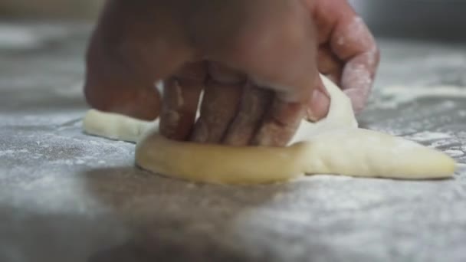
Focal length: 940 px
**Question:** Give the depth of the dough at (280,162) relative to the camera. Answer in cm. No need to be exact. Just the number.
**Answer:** 62

